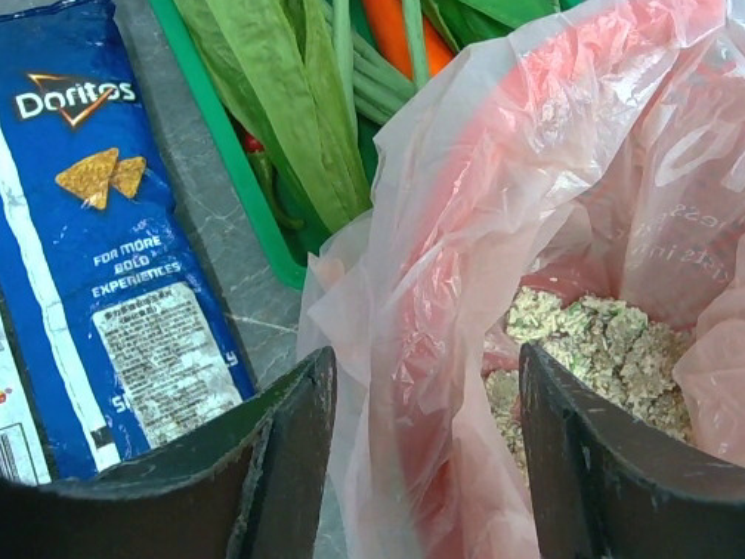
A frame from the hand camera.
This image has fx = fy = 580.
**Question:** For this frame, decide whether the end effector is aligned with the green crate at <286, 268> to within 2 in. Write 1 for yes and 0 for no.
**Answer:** 0

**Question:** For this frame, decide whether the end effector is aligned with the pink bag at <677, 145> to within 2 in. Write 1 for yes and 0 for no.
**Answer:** 0

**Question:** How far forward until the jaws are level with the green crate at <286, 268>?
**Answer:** 12 cm

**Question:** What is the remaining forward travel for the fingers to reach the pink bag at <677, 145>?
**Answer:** 10 cm

